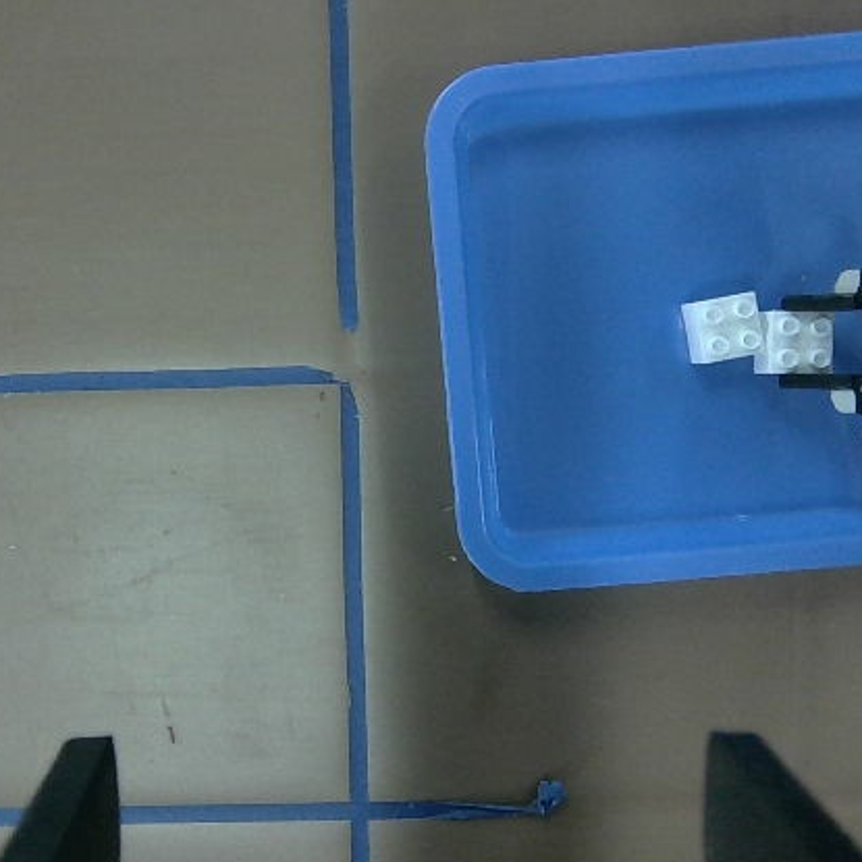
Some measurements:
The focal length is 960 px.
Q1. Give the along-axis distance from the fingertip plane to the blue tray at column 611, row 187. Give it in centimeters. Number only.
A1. 36.5

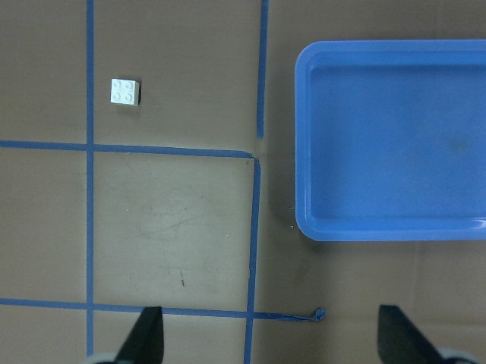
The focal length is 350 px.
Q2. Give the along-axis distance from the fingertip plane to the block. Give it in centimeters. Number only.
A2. 31.9

